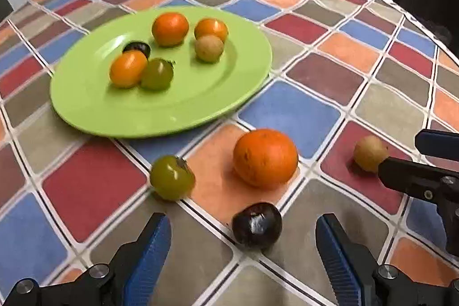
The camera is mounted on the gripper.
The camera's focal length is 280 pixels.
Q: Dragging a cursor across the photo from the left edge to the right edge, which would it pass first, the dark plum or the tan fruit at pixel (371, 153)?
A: the dark plum
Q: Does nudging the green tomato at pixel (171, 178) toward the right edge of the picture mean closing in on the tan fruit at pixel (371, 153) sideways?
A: yes
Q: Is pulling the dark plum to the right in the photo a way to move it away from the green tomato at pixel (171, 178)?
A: yes
